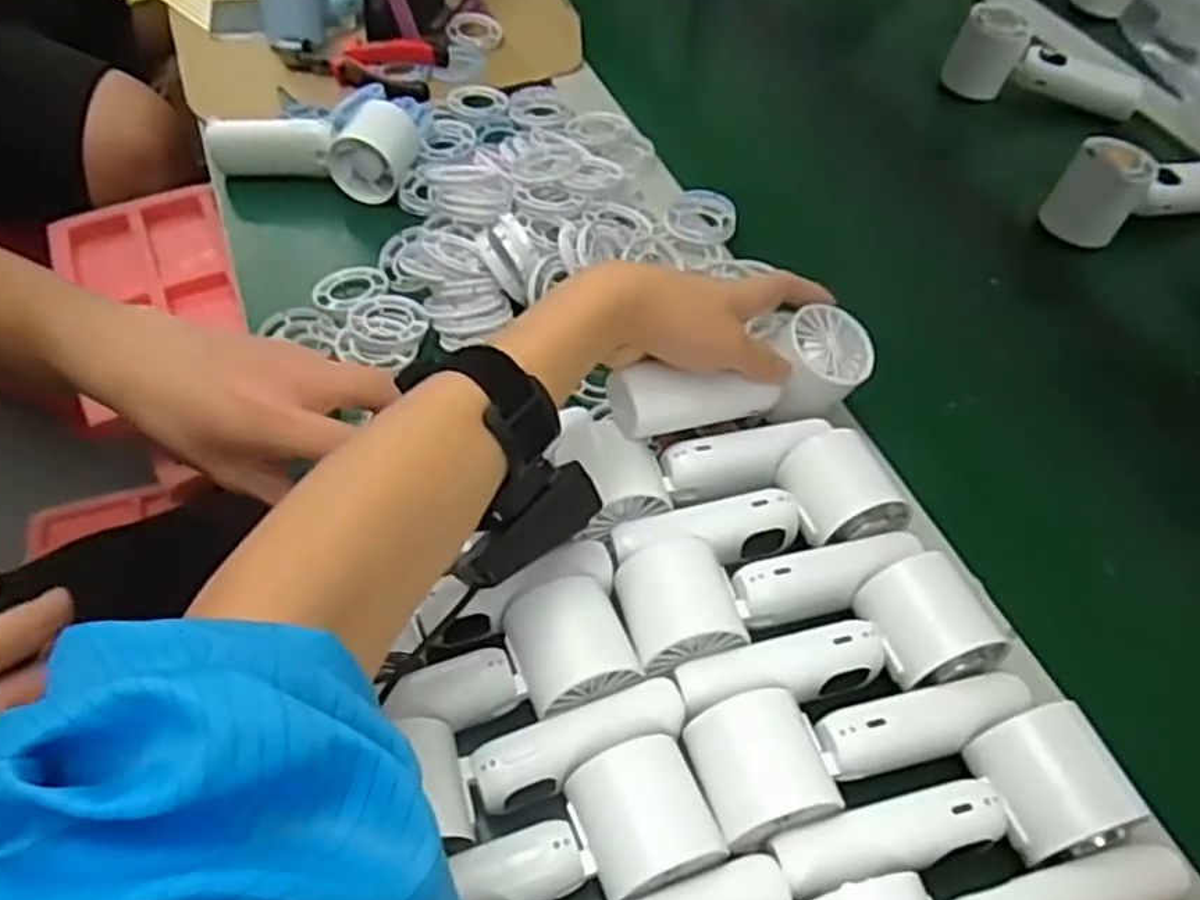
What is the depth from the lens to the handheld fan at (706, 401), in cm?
47.9
